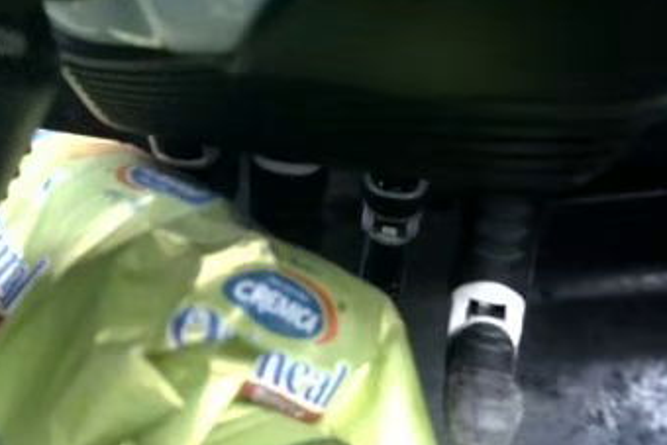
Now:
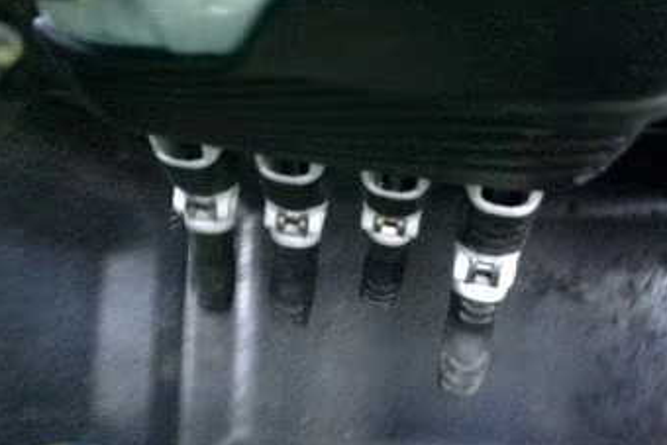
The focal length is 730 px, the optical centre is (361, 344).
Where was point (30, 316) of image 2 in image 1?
out of view
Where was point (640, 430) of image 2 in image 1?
out of view
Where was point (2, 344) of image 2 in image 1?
out of view
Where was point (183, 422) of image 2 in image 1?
out of view
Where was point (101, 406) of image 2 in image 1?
out of view
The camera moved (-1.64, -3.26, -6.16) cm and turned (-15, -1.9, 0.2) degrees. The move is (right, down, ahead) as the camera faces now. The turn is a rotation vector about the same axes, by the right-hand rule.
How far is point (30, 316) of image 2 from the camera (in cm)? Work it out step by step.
In image 1: out of view, so can't triangulate
Depth by eye ~ 30.1 cm
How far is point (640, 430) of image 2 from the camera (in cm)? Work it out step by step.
In image 1: out of view, so can't triangulate
Depth by eye ~ 33.2 cm
